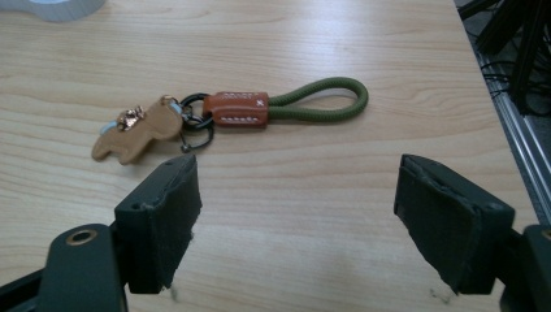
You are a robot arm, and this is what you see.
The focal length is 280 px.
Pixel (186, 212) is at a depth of 8.4 centimeters.
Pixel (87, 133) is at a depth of 17.1 centimeters.
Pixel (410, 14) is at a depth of 24.1 centimeters.
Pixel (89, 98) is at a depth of 18.6 centimeters.
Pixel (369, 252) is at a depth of 13.5 centimeters.
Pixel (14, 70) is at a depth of 19.9 centimeters.
